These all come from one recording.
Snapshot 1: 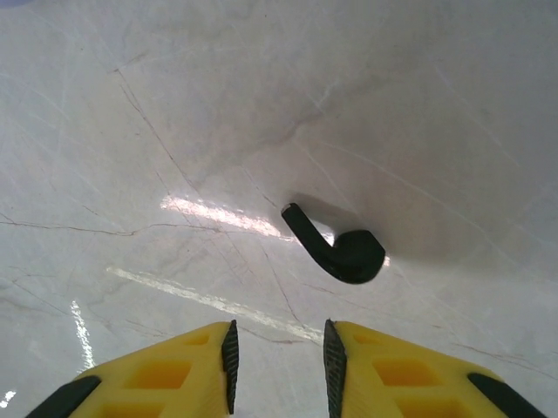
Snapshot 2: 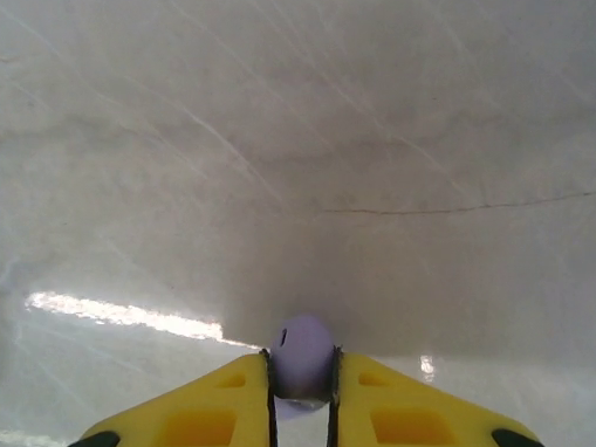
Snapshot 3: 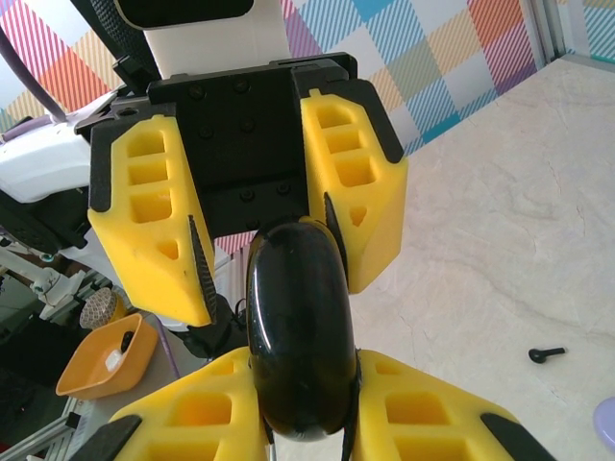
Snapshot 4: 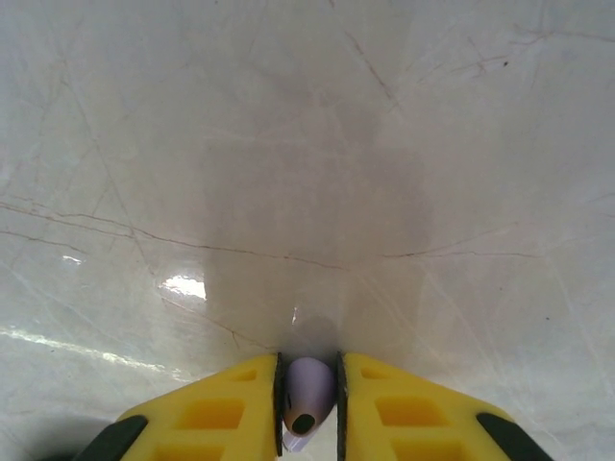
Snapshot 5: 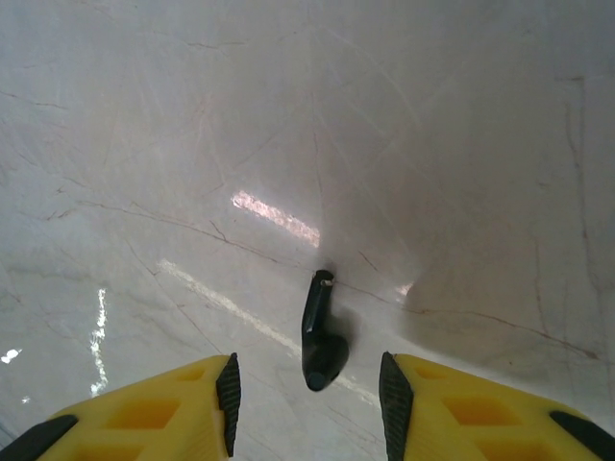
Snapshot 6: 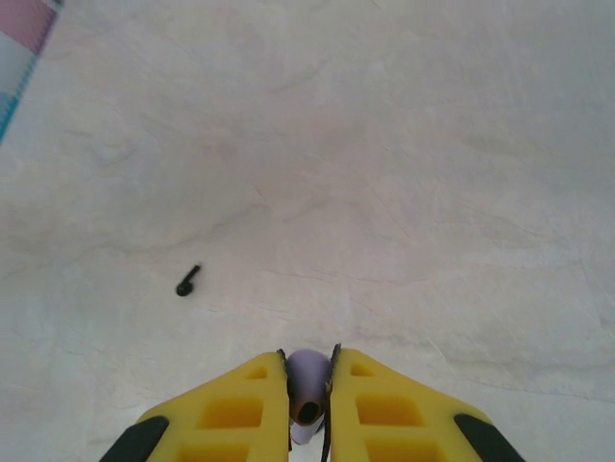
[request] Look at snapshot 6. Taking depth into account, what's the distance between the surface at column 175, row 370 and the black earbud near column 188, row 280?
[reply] Roughly 81 mm in a straight line.
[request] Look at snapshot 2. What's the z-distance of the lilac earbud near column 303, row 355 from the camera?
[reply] Somewhere near 91 mm.
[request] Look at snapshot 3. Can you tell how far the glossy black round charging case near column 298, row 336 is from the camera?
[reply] Maybe 65 mm.
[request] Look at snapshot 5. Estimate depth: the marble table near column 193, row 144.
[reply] Depth: 107 mm.
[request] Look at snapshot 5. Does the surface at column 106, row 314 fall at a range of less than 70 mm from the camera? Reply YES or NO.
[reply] NO
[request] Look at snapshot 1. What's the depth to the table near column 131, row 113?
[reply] That's 106 mm.
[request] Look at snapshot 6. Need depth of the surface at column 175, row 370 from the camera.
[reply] Close to 341 mm.
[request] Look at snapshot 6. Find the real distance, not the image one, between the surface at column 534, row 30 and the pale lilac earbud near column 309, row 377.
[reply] I'd say 318 mm.
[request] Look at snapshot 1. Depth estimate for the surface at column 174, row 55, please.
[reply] 94 mm from the camera.
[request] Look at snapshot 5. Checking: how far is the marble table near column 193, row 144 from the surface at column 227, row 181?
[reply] Close to 14 mm.
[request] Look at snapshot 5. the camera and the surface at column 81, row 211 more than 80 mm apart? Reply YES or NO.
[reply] YES
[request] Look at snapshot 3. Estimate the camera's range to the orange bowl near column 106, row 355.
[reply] Somewhere near 900 mm.
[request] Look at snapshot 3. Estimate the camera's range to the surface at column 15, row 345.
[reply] I'd say 2707 mm.
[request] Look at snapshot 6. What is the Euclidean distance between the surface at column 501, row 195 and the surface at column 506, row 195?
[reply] The distance is about 3 mm.
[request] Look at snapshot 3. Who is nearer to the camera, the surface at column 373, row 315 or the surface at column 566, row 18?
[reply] the surface at column 373, row 315
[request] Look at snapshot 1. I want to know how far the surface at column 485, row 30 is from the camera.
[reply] Roughly 74 mm.
